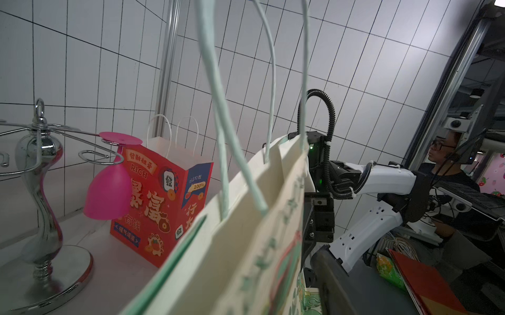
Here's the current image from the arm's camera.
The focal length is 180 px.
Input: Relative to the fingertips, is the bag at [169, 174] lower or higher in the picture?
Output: higher
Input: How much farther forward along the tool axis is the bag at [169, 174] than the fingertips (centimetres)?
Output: 28.1 centimetres
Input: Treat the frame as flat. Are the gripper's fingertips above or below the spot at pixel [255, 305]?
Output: above
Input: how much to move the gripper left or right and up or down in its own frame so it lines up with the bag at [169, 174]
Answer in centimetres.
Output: left by 20.9 centimetres, down by 12.5 centimetres
